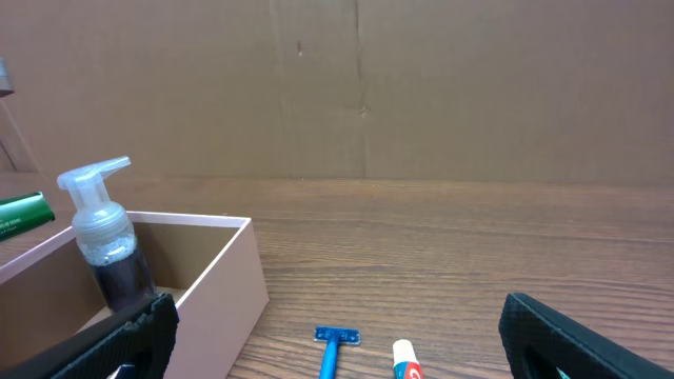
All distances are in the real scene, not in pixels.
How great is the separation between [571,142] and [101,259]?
65.3cm

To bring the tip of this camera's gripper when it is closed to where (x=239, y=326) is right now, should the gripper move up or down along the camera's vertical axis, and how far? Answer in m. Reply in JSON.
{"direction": "down", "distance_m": 0.091}

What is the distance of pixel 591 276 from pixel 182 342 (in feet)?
1.325

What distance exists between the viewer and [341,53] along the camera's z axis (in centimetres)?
56.5

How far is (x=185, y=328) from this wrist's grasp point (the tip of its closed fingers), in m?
0.183

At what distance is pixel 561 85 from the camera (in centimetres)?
51.5

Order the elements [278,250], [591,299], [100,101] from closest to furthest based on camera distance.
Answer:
[591,299] < [278,250] < [100,101]

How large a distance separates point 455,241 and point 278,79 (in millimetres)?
402

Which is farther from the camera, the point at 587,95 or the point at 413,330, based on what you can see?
the point at 587,95

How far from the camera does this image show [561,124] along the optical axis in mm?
539

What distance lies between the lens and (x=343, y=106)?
0.603 meters

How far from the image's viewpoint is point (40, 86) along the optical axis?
721 millimetres

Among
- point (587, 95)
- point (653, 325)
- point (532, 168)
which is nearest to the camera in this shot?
point (653, 325)

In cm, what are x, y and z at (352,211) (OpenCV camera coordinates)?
(2.9, 3.7, 54.3)

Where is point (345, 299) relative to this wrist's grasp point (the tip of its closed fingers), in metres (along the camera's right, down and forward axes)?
(0.013, 0.084, 0.270)

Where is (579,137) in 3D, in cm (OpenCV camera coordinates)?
(39.3, -8.1, 54.1)

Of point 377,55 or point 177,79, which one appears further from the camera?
point 177,79

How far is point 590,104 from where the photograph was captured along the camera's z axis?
51.8 centimetres

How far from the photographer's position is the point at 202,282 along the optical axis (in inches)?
9.95

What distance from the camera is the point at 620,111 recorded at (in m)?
0.512

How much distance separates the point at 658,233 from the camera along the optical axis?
425 mm

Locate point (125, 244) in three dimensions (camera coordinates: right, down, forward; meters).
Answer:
(-0.189, 0.051, 0.307)

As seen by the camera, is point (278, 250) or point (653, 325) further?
point (278, 250)

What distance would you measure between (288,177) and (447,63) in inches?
14.01

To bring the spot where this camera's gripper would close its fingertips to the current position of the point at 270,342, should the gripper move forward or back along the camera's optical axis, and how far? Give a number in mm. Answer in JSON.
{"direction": "forward", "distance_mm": 225}

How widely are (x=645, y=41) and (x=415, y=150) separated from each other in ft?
1.134

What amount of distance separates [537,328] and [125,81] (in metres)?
0.790
